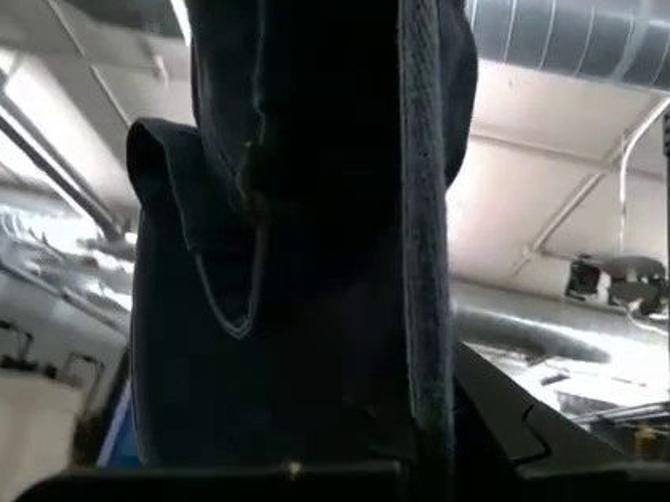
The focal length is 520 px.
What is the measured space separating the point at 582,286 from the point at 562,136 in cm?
143.4

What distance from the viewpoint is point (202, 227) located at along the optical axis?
153 mm

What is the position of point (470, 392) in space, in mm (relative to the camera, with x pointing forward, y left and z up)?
(76, -21, -21)

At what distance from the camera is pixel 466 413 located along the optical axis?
0.237 feet

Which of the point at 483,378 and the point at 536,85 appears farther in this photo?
the point at 536,85

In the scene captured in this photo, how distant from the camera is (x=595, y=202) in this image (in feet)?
9.831

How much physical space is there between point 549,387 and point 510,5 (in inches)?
152.60

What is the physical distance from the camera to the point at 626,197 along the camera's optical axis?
286.8 cm

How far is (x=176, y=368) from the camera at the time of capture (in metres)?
0.154

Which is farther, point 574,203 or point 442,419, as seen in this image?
point 574,203

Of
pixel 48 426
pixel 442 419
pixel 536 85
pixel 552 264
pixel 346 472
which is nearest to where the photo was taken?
pixel 346 472

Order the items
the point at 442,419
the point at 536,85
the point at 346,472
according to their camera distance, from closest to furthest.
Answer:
the point at 346,472
the point at 442,419
the point at 536,85

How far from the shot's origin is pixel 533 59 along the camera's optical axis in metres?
1.602

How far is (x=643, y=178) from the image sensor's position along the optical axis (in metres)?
2.704

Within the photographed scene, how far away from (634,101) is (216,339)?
2.665m

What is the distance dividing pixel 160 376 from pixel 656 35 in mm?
1800

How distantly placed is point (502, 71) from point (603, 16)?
88.2cm

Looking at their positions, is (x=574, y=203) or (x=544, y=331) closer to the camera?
(x=574, y=203)

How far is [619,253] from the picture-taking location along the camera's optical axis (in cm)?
337.6

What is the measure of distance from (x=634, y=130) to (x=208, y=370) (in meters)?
2.822

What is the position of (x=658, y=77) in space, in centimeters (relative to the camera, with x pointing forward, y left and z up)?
(157.5, -102.8, 55.2)

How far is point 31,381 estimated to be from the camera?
375 millimetres

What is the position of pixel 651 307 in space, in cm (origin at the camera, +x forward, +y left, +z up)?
(342.5, -220.5, -39.5)
